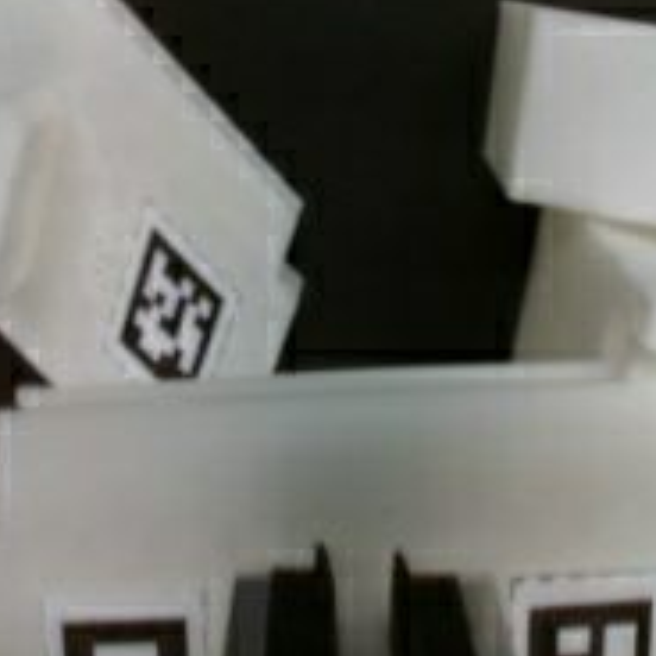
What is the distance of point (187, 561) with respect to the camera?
0.260ft

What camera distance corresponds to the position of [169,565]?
7.9 cm

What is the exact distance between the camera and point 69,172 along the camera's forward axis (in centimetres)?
13.6

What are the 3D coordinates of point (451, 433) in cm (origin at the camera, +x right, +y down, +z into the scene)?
(1.7, 0.8, 7.7)

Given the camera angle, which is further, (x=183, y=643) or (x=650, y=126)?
(x=650, y=126)

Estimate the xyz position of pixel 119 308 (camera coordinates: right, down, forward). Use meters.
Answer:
(-0.052, -0.003, 0.141)

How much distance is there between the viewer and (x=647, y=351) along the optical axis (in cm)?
7.8

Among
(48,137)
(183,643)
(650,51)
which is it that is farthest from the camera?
(48,137)

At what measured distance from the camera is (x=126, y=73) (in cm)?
13.1

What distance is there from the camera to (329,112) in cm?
14.0

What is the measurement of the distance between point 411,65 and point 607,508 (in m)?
0.079

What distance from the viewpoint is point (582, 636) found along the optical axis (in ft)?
0.260

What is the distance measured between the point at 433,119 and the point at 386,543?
0.077m

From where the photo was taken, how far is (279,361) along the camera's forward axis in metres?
0.152

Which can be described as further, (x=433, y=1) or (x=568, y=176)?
(x=433, y=1)

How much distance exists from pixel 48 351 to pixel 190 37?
0.058 meters

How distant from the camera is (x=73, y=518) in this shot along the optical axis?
0.079m

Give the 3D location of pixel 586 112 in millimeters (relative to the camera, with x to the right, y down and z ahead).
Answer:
(48, -23, 105)

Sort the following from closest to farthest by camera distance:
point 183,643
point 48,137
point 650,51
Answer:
1. point 183,643
2. point 650,51
3. point 48,137

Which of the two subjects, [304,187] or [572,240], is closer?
[572,240]

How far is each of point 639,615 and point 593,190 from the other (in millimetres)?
47

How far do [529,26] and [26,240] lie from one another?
0.376ft

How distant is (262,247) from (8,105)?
0.056 m
